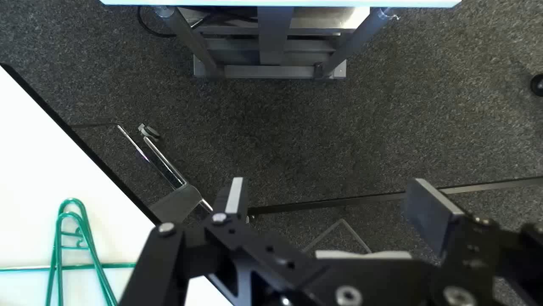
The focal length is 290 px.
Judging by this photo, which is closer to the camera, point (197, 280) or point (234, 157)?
point (197, 280)

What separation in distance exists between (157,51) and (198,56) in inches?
17.01

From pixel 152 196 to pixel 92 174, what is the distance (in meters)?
0.811

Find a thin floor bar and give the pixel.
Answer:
[318, 204]

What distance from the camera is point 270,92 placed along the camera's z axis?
1247mm

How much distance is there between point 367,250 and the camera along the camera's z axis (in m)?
1.294

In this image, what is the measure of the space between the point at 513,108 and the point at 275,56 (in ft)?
3.577

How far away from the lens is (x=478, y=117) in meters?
1.270

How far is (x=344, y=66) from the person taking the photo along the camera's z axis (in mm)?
1158

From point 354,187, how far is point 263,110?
0.522m

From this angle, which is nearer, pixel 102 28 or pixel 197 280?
pixel 197 280

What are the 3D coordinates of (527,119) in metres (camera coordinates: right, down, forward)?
(1.140, -0.144, 1.276)

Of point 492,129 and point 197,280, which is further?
point 492,129

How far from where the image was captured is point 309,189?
1273 mm

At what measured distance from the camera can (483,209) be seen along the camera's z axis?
130.4 cm

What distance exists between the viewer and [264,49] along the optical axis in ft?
3.001

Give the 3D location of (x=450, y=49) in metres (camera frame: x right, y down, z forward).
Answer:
(0.790, -0.443, 1.251)

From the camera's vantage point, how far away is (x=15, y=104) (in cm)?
49.3
